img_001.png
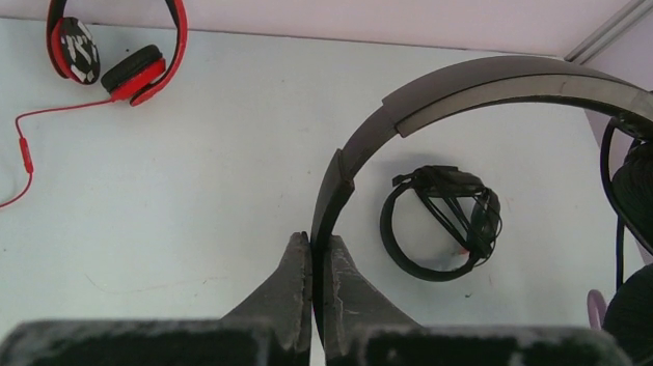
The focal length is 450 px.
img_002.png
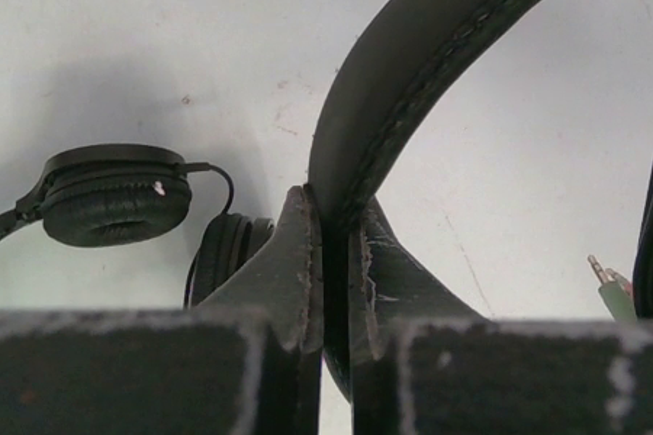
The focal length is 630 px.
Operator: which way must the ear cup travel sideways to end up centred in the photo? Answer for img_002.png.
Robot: Right.
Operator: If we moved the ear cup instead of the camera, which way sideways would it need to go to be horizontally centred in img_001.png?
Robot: Right.
